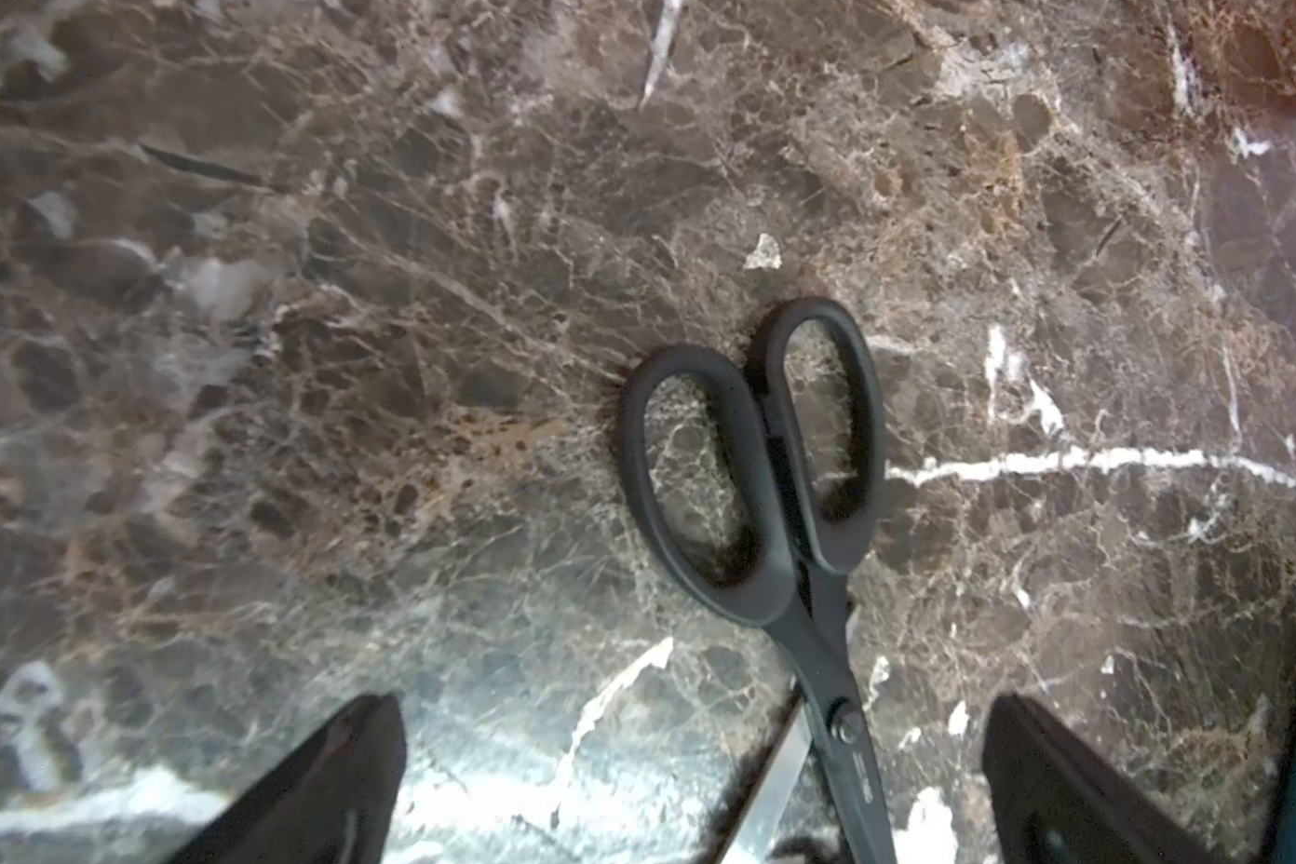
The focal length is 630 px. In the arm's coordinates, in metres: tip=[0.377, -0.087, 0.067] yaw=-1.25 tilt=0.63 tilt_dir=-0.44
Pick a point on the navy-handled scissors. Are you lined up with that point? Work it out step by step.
Navy-handled scissors: at (789, 599)
Spot straight below the gripper: (589, 610)
Error right in the image: about 0.044 m
Error up in the image: about 0.000 m
Image right, in the arm's axes = (cos(yaw), sin(yaw)) = (cos(-1.25), sin(-1.25)) = (0.315, -0.949)
Image up, in the arm's axes = (-sin(yaw), cos(yaw)) = (0.949, 0.315)
Move = error right * image right + error up * image up = 0.044 * (0.315, -0.949) + 0.000 * (0.949, 0.315) = (0.014, -0.042) m
New position = tip + move = (0.377, -0.087) + (0.014, -0.042) = (0.391, -0.129) m
Length of the move = sqrt(0.014^2 + (-0.042)^2) = 0.044 m
Lined up (within 0.02 m)? 0.044 >= 0.02, so no
